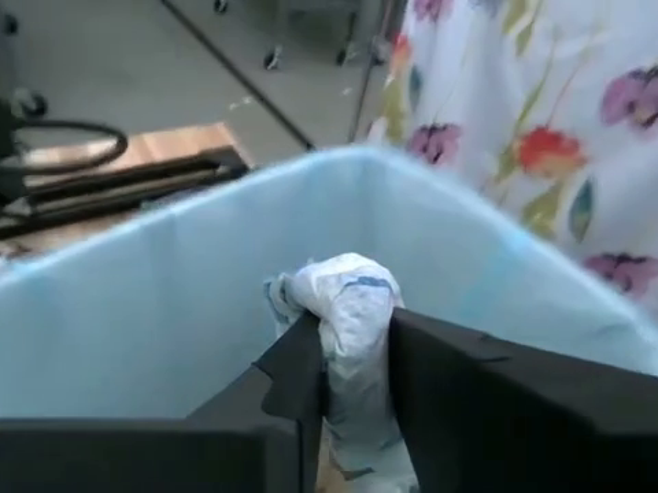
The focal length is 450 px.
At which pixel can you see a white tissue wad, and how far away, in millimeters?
(346, 308), 95 millimeters

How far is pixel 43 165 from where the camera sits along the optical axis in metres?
0.617

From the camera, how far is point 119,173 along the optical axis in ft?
2.045

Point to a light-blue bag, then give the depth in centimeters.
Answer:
(143, 315), 20.1 centimeters

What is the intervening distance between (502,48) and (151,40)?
270.0 cm

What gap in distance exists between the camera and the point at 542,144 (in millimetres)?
1104

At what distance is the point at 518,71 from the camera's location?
110.7 cm

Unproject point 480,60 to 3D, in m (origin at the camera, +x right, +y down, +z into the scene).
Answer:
(0.401, -0.493, 1.193)

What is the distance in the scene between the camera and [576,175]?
1054mm

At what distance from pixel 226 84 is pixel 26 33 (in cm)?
138.7

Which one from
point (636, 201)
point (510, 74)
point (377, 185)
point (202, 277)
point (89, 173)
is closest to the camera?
point (202, 277)

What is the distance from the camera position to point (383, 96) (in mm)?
1536

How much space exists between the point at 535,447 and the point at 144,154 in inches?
28.61

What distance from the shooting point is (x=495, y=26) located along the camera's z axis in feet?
3.717

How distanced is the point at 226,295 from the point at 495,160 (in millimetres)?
1158

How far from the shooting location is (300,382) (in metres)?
0.071

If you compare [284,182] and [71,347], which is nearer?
[71,347]

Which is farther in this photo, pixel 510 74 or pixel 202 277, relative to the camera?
pixel 510 74

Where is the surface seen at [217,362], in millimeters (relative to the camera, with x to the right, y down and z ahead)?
(-66, 68, 257)
